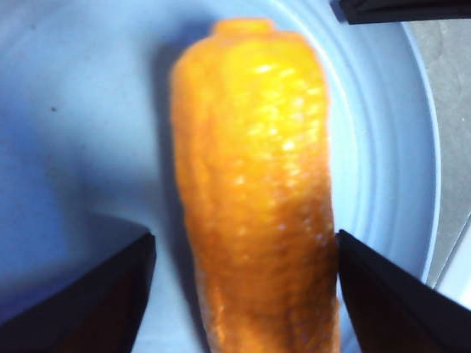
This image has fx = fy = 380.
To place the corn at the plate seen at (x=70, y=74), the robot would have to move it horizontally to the left in the image.
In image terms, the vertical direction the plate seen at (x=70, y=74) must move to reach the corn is down.
